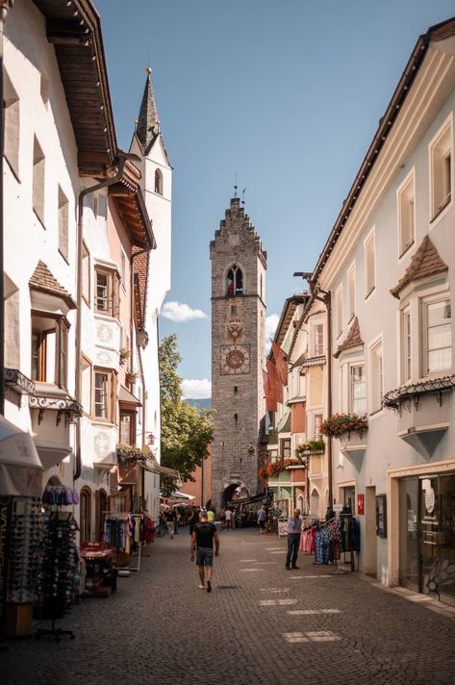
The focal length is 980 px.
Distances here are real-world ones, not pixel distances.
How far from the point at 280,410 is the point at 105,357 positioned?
43454 mm

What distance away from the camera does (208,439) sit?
70.6m

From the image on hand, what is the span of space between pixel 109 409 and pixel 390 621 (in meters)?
12.2

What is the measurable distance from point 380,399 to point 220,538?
29699 millimetres

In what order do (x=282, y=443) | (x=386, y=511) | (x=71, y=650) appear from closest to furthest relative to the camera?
1. (x=71, y=650)
2. (x=386, y=511)
3. (x=282, y=443)

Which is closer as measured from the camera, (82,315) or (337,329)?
(82,315)

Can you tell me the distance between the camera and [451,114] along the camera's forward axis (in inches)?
623

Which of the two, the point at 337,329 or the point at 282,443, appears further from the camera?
the point at 282,443

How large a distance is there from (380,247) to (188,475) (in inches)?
1949

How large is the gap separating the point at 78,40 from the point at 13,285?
5.18 m

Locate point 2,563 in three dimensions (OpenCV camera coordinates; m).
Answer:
(-3.03, 2.97, 13.12)

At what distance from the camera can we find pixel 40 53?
16.5 metres

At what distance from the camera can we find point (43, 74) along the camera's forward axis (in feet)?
55.8

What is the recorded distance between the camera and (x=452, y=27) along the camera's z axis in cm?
1381

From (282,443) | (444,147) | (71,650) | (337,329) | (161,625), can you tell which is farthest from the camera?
(282,443)

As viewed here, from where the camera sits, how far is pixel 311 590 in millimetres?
19938

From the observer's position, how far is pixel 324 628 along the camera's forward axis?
13.9 meters

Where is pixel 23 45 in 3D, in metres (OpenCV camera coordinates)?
(-3.20, -4.66, 15.33)

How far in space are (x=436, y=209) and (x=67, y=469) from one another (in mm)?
8930

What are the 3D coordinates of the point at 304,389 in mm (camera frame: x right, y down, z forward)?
(3706, 2247, 47000)

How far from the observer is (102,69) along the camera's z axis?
1842 cm

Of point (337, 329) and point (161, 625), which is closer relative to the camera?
point (161, 625)

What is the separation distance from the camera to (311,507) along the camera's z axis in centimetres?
4300
